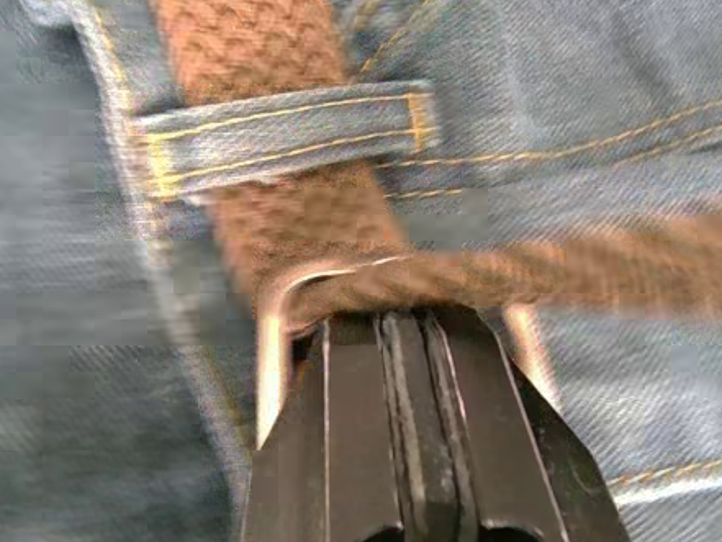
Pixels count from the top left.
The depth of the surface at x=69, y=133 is 13.3 cm.
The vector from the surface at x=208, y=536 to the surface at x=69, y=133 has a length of 8.5 cm.
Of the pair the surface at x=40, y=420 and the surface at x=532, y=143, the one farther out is the surface at x=532, y=143.
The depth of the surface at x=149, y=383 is 11.3 cm.
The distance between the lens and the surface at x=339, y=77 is 11.7 cm.
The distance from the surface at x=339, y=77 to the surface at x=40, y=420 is 7.9 cm.
